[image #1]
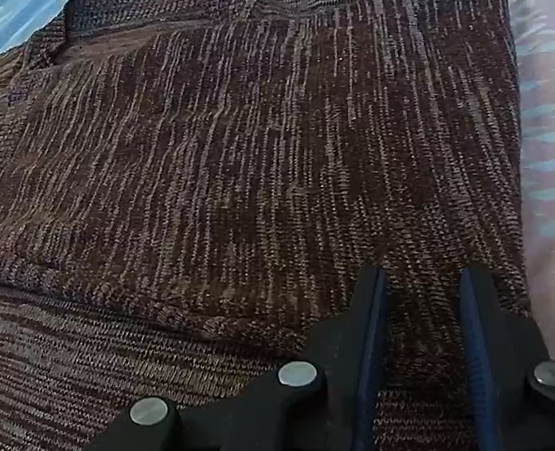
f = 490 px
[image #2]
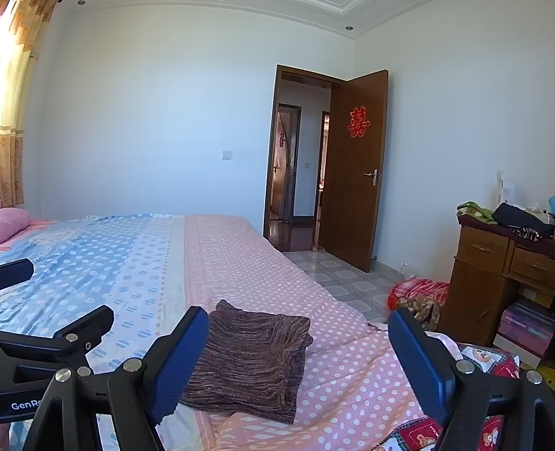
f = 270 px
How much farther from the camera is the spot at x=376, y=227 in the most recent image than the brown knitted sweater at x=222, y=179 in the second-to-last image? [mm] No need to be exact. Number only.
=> 2426
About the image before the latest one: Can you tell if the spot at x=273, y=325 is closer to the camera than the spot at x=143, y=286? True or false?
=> True.
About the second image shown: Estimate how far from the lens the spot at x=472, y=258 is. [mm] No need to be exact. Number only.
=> 1052
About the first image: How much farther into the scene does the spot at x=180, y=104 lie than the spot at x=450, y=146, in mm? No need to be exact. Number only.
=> 56
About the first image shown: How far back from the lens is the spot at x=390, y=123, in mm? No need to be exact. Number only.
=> 157
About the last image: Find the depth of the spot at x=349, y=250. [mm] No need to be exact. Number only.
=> 2889
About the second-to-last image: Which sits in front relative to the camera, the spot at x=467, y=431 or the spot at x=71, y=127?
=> spot at x=467, y=431
